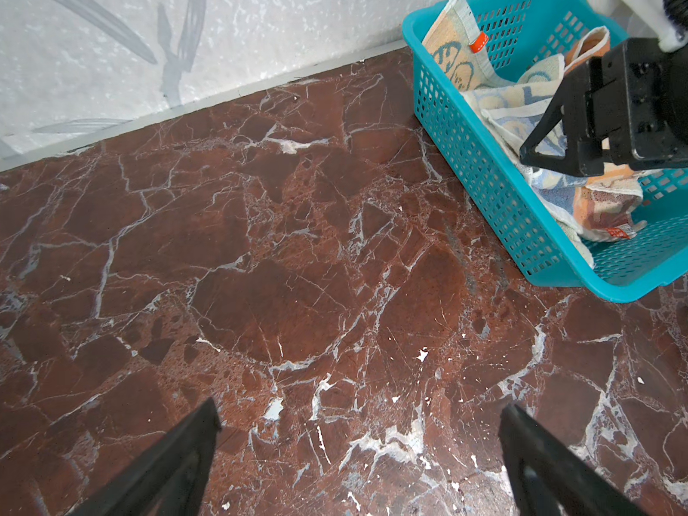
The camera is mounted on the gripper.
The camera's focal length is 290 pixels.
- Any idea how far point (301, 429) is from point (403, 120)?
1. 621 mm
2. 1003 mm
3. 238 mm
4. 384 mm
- 4
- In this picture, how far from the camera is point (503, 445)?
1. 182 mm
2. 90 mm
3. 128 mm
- 2
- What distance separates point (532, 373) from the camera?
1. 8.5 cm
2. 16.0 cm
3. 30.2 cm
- 3
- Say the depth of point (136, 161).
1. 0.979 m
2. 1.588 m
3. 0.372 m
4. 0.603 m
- 3
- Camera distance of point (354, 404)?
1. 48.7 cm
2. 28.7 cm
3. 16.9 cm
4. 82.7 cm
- 2
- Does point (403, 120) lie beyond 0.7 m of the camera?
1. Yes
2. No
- 2
